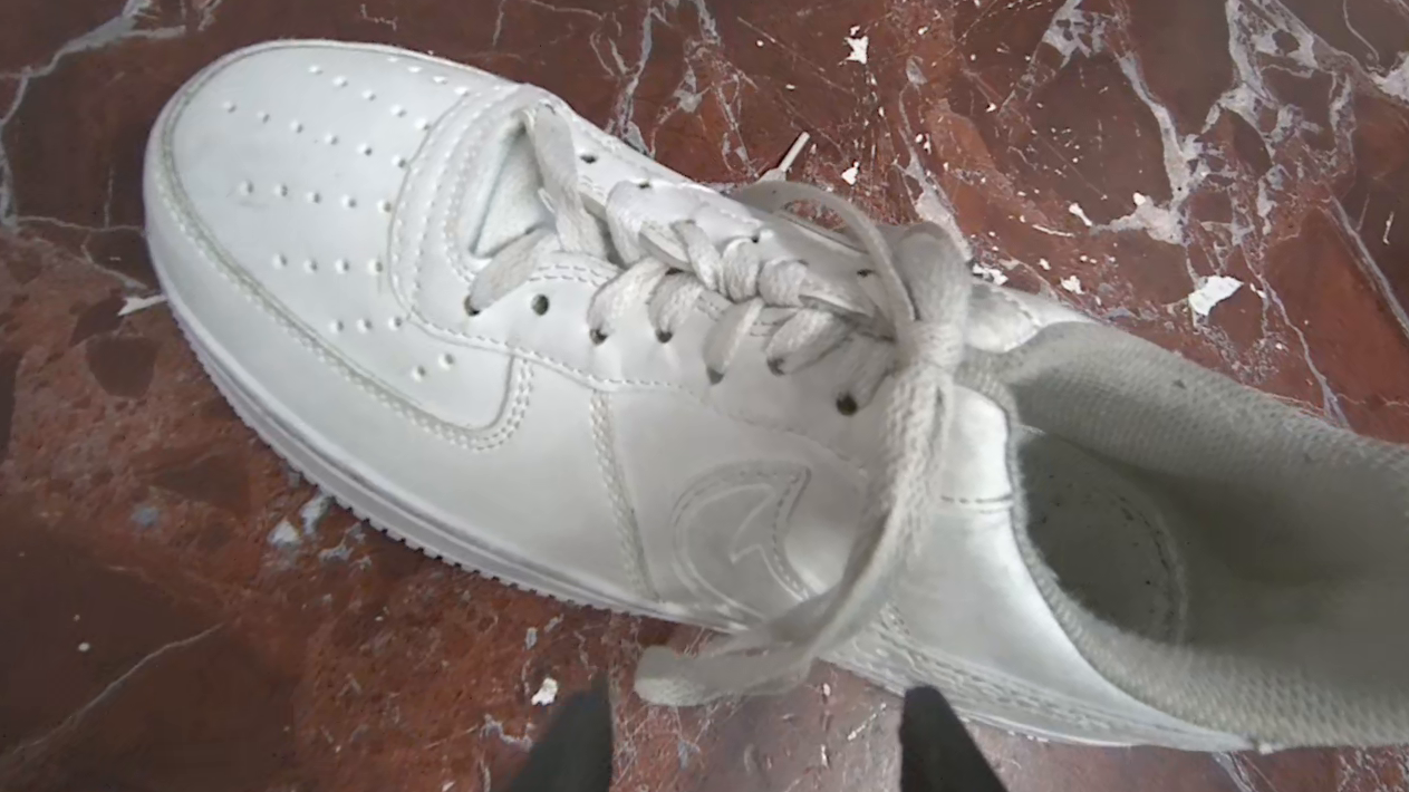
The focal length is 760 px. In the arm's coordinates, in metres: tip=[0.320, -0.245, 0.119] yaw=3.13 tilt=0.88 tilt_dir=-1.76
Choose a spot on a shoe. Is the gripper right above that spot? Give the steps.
Shoe: pixel (675, 404)
Where the gripper would land: (660, 689)
Error right in the image ≈ -0.006 m
Error up in the image ≈ 0.050 m
Image right, in the arm's axes = (cos(yaw), sin(yaw)) = (cos(3.13), sin(3.13)) = (-1.000, 0.012)
Image up, in the arm's axes = (-sin(yaw), cos(yaw)) = (-0.012, -1.000)
Move = error right * image right + error up * image up = -0.006 * (-1.000, 0.012) + 0.050 * (-0.012, -1.000) = (0.005, -0.050) m
Target = tip + move = (0.320, -0.245) + (0.005, -0.050) = (0.325, -0.295) m
Length of the move = sqrt(0.005^2 + (-0.050)^2) = 0.050 m
Lined up (within 0.02 m)? 0.050 >= 0.02, so no
